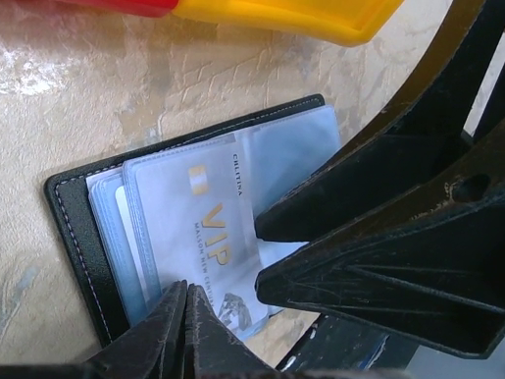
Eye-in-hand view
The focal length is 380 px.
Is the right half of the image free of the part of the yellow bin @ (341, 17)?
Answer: No
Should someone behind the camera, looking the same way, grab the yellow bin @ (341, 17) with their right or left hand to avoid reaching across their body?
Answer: Right
